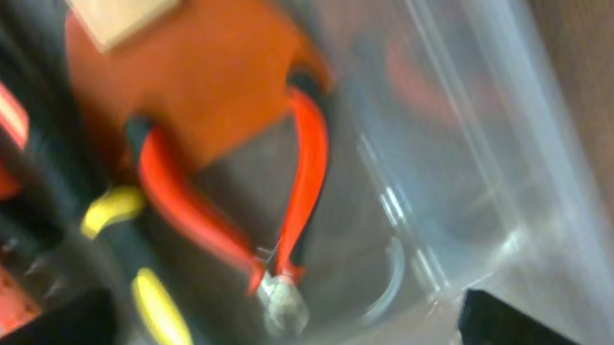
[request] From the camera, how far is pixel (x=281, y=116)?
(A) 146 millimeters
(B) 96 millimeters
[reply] A
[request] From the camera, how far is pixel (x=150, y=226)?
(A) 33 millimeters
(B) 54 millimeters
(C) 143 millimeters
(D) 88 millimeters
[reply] C
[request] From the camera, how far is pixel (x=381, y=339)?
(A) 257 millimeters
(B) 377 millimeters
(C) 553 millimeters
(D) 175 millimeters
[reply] D
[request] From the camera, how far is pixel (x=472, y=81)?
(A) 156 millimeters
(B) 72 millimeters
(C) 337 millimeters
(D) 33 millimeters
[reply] A
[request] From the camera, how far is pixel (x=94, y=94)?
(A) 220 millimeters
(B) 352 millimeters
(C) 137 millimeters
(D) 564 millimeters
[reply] C
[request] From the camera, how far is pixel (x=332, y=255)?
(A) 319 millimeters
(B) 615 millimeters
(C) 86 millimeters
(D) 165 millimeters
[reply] D
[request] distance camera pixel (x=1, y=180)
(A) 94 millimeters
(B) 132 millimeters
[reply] B
